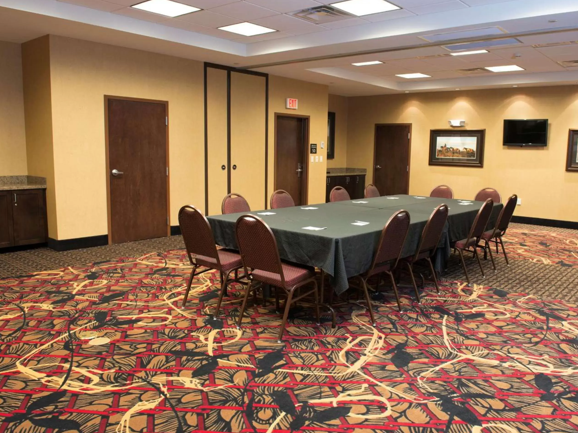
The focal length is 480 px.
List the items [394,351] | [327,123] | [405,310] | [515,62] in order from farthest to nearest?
[327,123] → [515,62] → [405,310] → [394,351]

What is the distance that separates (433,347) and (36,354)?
2.92m

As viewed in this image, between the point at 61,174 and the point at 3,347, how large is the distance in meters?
3.54

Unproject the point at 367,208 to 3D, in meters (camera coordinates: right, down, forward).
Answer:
(0.98, -0.10, 5.90)

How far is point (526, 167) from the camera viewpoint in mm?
10074

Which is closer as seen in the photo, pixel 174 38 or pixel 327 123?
pixel 174 38

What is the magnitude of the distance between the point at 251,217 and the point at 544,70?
760cm

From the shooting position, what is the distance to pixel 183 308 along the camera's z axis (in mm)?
4443

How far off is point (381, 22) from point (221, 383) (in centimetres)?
489

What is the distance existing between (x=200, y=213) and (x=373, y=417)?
2059 mm

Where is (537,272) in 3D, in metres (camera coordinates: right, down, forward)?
(3.16, 0.72, 5.96)

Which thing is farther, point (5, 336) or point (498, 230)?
point (498, 230)

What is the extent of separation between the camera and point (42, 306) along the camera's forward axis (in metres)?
4.43

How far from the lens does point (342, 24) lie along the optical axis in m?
6.12

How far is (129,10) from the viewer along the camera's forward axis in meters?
5.80

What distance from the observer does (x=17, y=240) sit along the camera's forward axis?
262 inches

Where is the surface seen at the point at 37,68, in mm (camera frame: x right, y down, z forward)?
(-3406, -2015, 6580)

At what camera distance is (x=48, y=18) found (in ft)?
18.0

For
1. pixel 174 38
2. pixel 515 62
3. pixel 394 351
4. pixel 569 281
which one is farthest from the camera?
pixel 515 62

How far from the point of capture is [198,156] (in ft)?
26.8

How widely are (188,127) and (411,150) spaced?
610 cm

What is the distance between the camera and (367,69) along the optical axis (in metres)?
8.96

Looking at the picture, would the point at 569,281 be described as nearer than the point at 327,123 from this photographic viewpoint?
Yes
